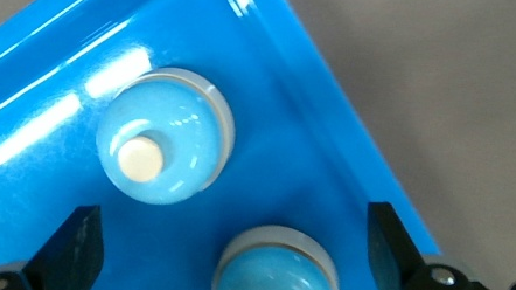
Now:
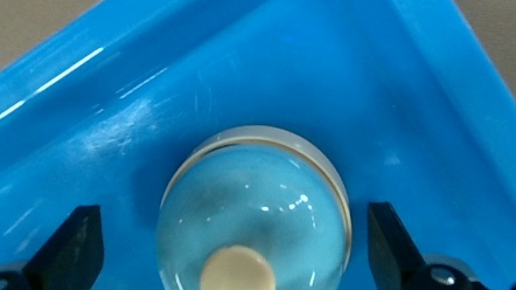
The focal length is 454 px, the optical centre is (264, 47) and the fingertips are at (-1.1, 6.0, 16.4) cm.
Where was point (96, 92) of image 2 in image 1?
[66, 40]
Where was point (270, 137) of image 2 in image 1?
[180, 76]
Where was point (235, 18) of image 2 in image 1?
out of view
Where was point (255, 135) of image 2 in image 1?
[171, 73]
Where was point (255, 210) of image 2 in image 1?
[159, 120]
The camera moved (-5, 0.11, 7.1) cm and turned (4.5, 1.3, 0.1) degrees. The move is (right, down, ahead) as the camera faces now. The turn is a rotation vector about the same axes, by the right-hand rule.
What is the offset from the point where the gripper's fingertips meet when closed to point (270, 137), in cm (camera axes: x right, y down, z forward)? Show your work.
Match in image 1: (180, 76)
Lens distortion: small
With the camera's turn undone = (180, 76) rotated by (-4.5, -1.3, -0.1) degrees = (169, 112)
Shift in x = 169 - 270 = -101 px
Pixels from centre = 169 - 264 = -95 px
Depth = (focal length * move right - pixels from centre * move ahead) / shift = (454 * (-5) - (-95) * 7.1) / (-101) = (-2270 - (-674.5)) / (-101) = -1595.5 / (-101) = 15.8 cm
Right of the camera = (x - centre x) * depth / focal length = (270 - 264) * 15.8 / 454 = 0.2 cm
Down from the camera = (y - centre y) * depth / focal length = (137 - 47) * 15.8 / 454 = 3.1 cm
From the fingertips = (right, down, depth) - fingertips = (0.2, 3.1, 15.8) - (-1.1, 6.0, 16.4) = (1.3, -2.9, -0.6) cm
Would the fingertips close on that exact spot? no
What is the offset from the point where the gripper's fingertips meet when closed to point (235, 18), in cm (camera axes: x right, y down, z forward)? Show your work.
Match in image 1: out of view, so can't triangulate
Estimated depth: about 15.2 cm
Right of the camera = (x - centre x) * depth / focal length = (235 - 264) * 15.2 / 454 = -1.0 cm
Down from the camera = (y - centre y) * depth / focal length = (18 - 47) * 15.2 / 454 = -1.0 cm
From the fingertips = (right, down, depth) - fingertips = (-1.0, -1.0, 15.2) - (-1.1, 6.0, 16.4) = (0.1, -7.0, -1.2) cm
Would the fingertips close on that exact spot? no
